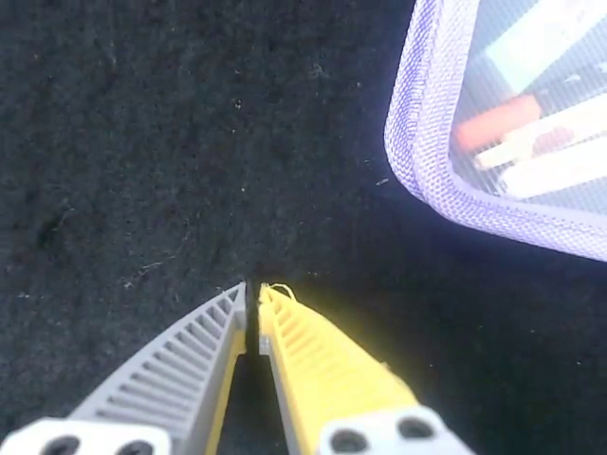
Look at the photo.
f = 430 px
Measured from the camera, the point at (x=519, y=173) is 13.9 cm away.
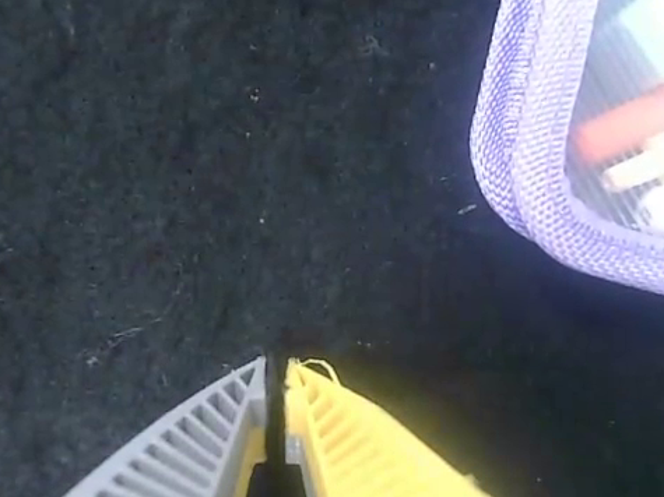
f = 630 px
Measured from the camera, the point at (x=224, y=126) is 14.3 cm away.
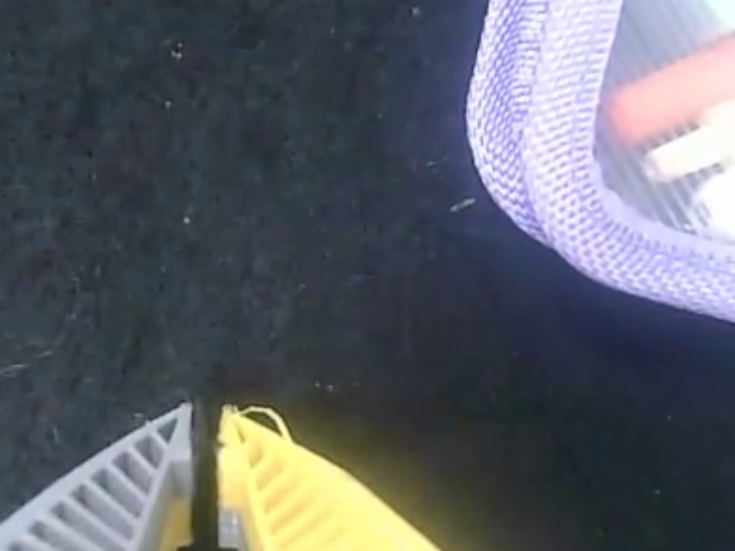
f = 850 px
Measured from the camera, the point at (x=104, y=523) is 10.6 cm away.
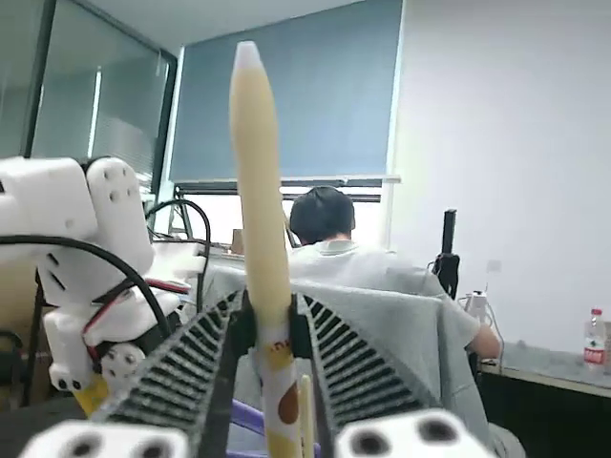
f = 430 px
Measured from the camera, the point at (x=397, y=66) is 234.5 cm away.
